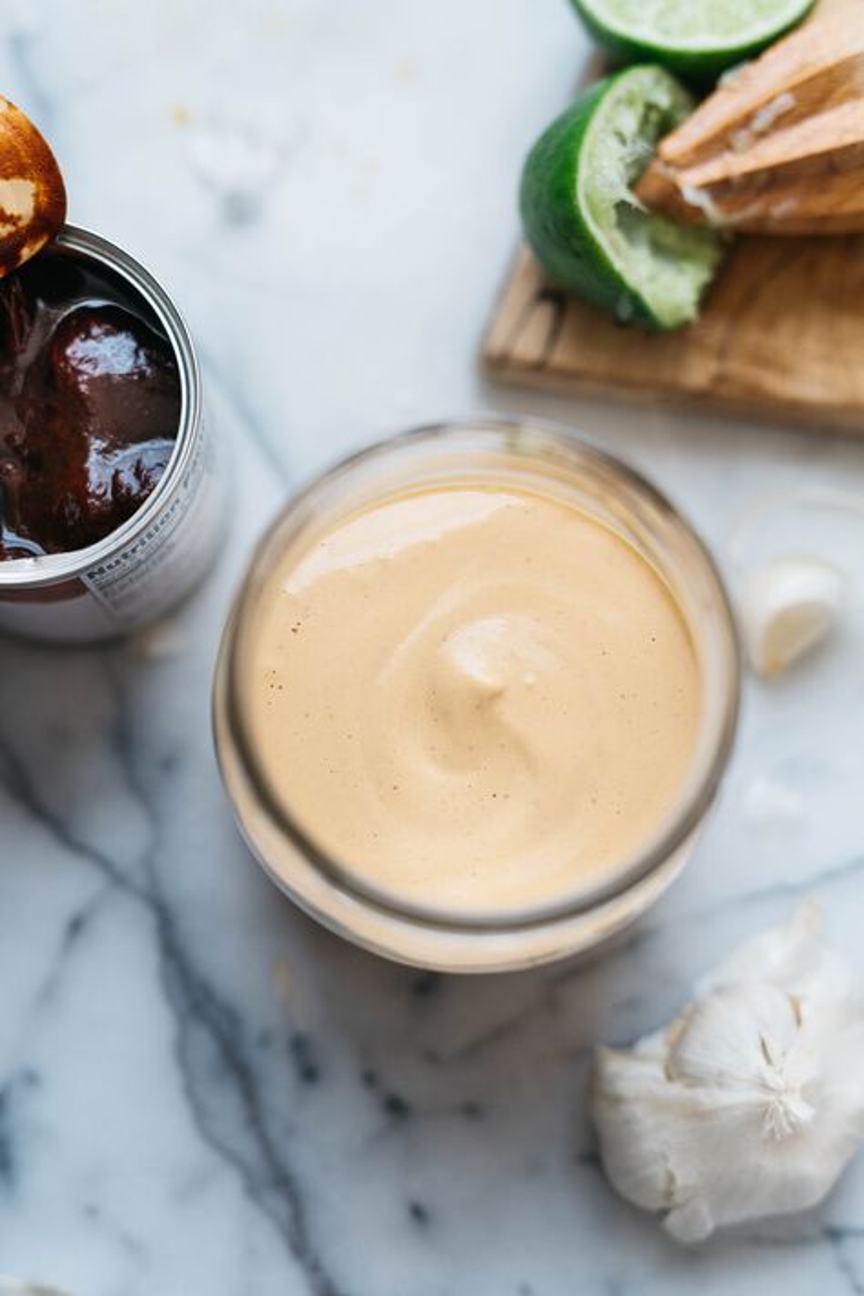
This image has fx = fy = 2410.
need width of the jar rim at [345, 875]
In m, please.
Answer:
0.085 meters
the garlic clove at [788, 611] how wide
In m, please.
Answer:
0.019 meters
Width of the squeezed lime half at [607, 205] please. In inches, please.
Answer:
1.7 inches
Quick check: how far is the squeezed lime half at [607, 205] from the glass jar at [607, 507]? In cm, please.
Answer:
5.7 centimeters
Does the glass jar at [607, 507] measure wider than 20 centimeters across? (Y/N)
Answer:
N
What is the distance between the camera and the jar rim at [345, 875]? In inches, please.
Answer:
15.3 inches
